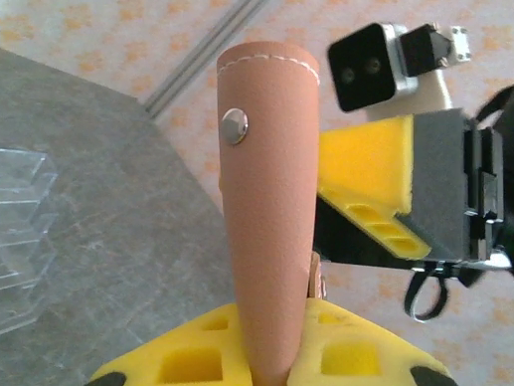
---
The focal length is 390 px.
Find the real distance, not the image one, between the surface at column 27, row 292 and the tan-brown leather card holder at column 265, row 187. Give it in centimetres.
35.5 cm
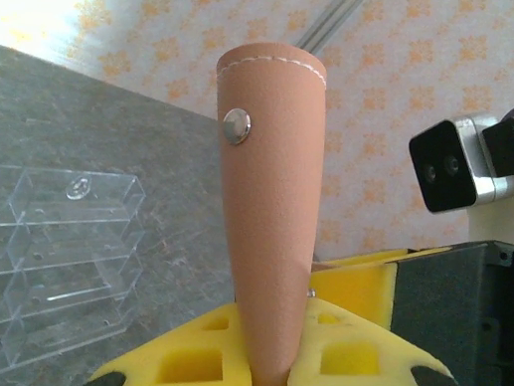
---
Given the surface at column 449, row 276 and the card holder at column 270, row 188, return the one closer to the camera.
the card holder at column 270, row 188
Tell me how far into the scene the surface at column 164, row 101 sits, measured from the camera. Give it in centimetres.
78.6 cm
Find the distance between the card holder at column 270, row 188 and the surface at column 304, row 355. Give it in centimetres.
3.0 cm
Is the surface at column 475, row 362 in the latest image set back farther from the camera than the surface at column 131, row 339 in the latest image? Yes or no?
no
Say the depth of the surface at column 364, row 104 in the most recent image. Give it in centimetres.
78.2 cm
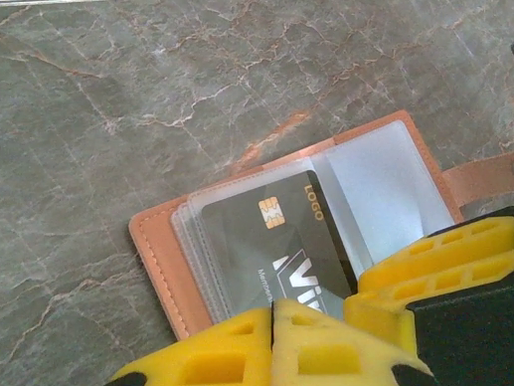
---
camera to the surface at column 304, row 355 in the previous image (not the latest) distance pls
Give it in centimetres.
6.8 cm
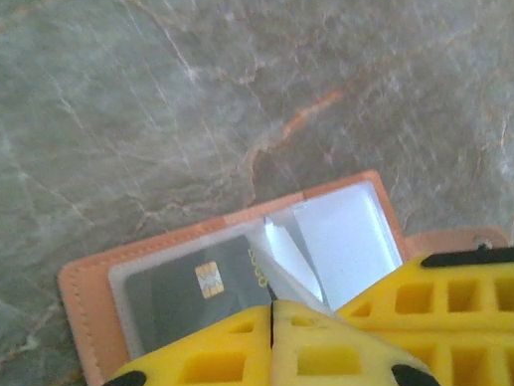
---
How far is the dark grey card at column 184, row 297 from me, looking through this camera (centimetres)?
13.9 cm
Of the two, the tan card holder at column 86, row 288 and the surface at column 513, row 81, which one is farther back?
the surface at column 513, row 81
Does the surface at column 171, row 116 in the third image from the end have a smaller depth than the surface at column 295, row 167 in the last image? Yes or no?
no
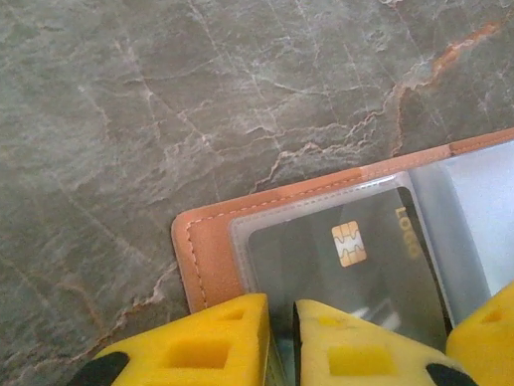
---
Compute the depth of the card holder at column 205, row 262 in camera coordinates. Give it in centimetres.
9.6 cm
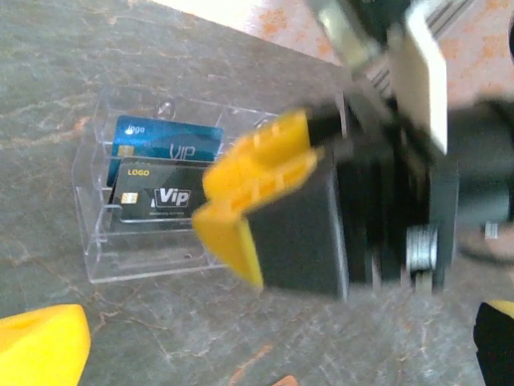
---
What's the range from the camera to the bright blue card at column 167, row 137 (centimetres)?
29.4 cm
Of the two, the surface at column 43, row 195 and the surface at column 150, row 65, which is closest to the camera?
the surface at column 43, row 195
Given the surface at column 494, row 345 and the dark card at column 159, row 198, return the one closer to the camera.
the surface at column 494, row 345
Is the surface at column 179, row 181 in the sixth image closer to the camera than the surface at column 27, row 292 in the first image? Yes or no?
yes
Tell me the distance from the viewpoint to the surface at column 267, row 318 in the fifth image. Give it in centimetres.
9.3 cm
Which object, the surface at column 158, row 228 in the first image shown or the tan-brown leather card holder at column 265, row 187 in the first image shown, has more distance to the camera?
the surface at column 158, row 228 in the first image shown
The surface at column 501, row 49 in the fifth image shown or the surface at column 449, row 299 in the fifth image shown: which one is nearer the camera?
the surface at column 449, row 299 in the fifth image shown
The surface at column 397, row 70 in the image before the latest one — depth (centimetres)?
13.3 cm
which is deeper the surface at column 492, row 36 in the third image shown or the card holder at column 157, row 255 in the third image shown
the surface at column 492, row 36 in the third image shown
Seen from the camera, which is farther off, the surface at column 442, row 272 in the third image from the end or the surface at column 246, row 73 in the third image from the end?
the surface at column 246, row 73 in the third image from the end
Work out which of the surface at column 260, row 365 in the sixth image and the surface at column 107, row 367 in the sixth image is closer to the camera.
the surface at column 107, row 367 in the sixth image
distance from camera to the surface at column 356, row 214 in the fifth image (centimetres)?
11.3 cm
